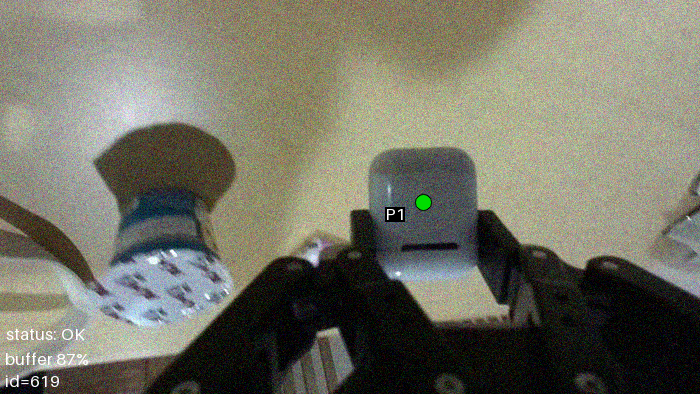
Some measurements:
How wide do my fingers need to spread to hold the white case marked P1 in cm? 4 cm.
